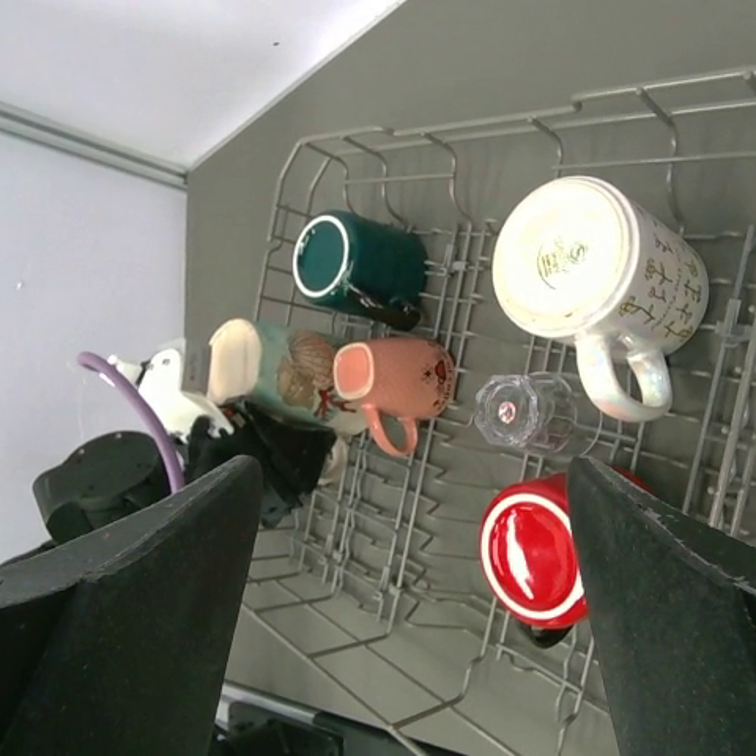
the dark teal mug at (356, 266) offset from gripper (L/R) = Left: 0.054 meters.
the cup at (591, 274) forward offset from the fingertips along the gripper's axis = 0.161 meters.
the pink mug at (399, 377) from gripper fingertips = 0.329 meters.
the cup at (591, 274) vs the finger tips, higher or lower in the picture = Higher.
